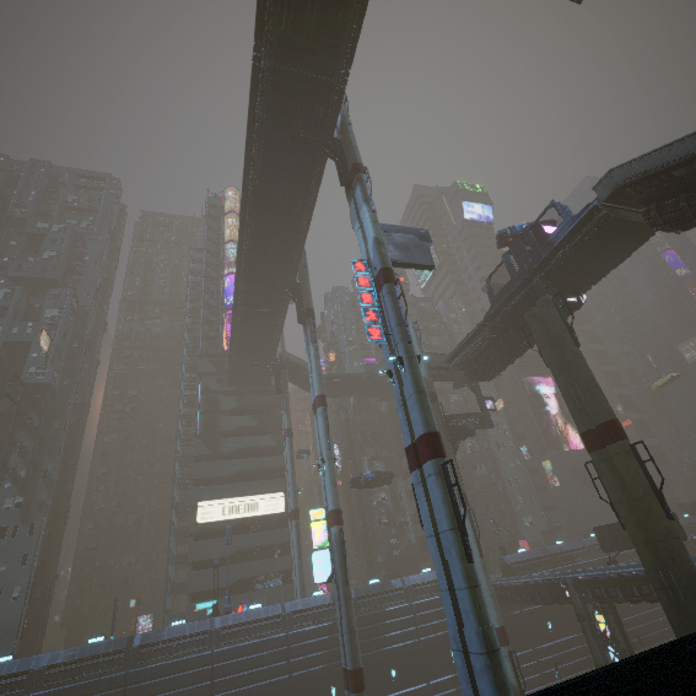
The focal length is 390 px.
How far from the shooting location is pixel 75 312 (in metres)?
59.0

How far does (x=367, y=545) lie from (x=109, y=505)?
46580 millimetres

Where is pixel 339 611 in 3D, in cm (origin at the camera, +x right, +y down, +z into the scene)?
(-51, 1745, 2647)

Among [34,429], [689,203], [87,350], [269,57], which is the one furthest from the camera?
[87,350]

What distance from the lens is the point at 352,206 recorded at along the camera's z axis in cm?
2494

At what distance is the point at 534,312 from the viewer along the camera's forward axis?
24103 millimetres

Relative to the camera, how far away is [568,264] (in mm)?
24323

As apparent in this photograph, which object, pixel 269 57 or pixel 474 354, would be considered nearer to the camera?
pixel 269 57

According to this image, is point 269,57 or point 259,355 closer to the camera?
point 269,57

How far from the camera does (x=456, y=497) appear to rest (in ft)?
47.8

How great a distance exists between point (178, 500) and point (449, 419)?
41.8m

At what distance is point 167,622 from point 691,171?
5954 cm

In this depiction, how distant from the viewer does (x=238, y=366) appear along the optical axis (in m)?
52.7

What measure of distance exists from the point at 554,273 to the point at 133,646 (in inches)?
1658

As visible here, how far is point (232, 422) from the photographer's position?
179 feet

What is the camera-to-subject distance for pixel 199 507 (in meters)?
47.5

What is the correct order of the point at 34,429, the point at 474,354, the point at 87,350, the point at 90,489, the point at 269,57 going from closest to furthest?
the point at 269,57, the point at 474,354, the point at 34,429, the point at 87,350, the point at 90,489

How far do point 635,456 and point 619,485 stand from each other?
67.1 inches

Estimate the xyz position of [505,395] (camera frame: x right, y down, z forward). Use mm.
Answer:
(30099, 9102, 74007)

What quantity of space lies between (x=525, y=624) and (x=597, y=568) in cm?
1429

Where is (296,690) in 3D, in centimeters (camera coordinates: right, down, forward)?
(-413, 2790, 3291)

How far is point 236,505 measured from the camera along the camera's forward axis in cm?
4875

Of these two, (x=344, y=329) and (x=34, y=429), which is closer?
(x=34, y=429)
